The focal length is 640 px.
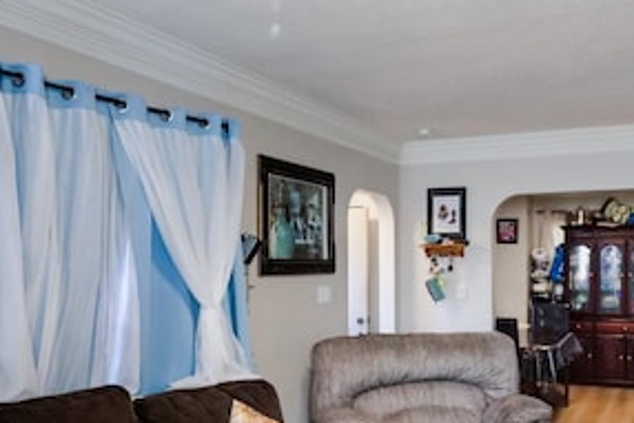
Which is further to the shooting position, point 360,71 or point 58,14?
point 360,71

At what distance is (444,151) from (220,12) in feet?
9.26

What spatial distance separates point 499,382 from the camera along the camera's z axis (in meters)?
3.71

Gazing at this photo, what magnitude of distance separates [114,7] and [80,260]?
0.97 metres

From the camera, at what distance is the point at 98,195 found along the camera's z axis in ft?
8.81

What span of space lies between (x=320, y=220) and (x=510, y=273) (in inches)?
158

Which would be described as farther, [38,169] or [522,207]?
[522,207]

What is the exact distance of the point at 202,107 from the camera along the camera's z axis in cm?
338

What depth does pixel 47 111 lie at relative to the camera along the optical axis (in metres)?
2.53

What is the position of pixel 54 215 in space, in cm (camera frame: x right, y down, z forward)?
(-92, 3, 249)

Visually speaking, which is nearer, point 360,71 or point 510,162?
point 360,71

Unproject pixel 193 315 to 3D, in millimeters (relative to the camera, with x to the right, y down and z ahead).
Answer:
(-550, 490, 3055)

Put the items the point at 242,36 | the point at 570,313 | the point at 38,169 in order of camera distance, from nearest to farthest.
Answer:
the point at 38,169 → the point at 242,36 → the point at 570,313

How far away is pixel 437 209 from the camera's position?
512 centimetres

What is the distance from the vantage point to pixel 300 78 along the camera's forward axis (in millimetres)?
3505

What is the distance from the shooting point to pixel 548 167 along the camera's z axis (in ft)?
15.4

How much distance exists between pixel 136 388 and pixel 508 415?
1.96 metres

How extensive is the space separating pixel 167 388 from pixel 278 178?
4.53ft

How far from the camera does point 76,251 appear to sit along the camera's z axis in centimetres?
260

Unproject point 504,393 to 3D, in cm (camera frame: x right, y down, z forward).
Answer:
(113, 110, 369)

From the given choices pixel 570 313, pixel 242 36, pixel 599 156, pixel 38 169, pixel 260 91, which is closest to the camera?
pixel 38 169

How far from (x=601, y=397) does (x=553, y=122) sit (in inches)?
148

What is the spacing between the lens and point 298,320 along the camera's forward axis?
3.95 m
